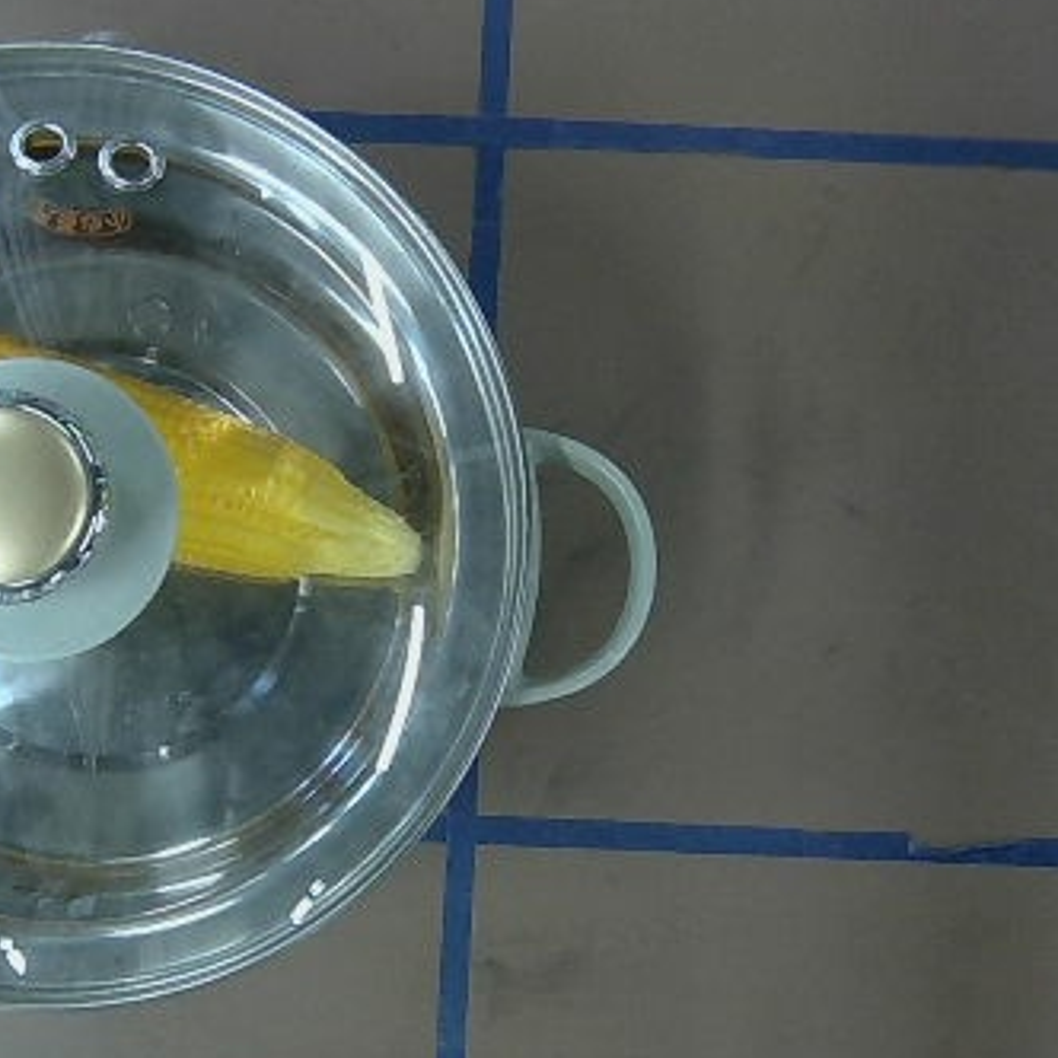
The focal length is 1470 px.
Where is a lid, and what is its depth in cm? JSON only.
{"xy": [46, 495], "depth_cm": 30.8}
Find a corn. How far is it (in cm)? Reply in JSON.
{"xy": [266, 511], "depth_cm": 41.5}
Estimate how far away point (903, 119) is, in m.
0.500
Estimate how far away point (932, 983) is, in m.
0.503
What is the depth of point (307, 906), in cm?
37.5
